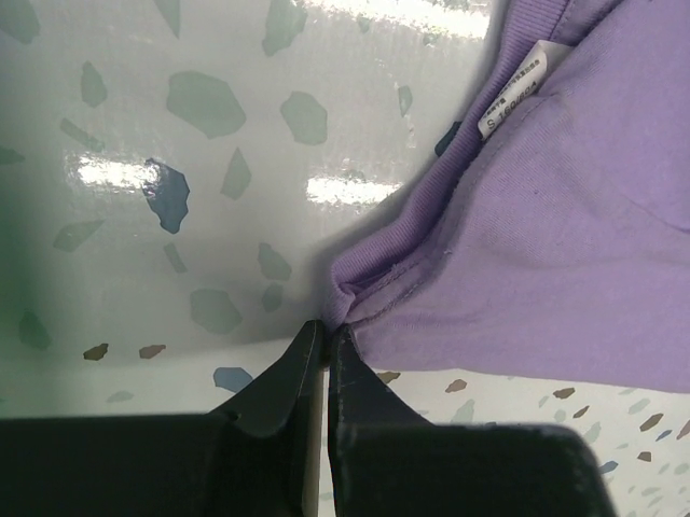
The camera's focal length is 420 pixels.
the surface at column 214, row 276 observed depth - 134mm
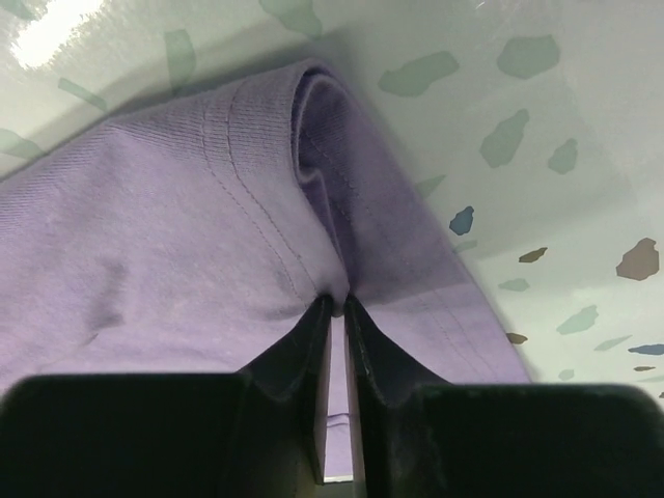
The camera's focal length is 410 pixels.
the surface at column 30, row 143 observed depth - 105mm
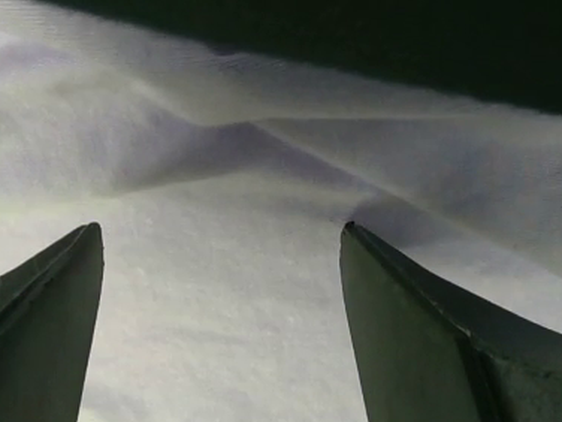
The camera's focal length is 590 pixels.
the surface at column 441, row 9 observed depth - 115mm
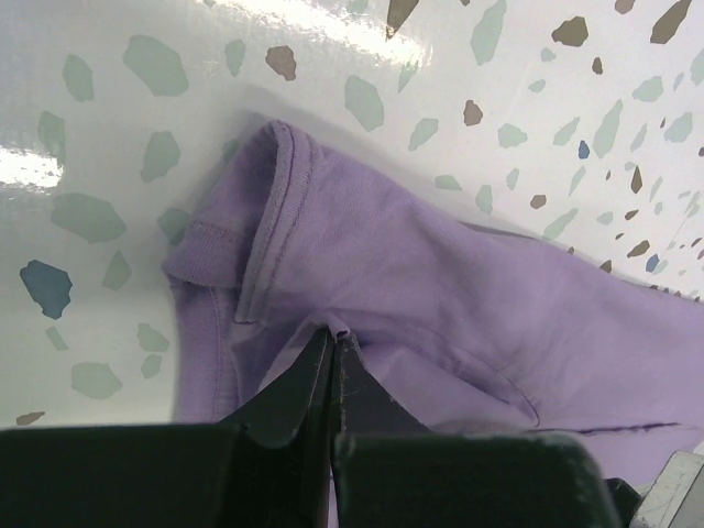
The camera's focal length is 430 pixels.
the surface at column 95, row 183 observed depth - 127mm
